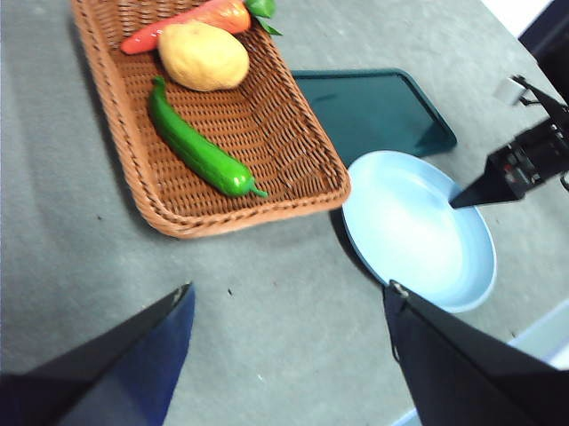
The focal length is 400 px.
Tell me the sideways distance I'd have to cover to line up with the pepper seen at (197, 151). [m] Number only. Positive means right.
-0.083
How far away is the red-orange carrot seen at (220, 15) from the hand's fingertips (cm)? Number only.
38.1
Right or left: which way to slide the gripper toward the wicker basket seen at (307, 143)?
right
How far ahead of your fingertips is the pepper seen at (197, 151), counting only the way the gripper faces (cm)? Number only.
24.0
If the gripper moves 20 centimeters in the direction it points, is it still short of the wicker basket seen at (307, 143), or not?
yes
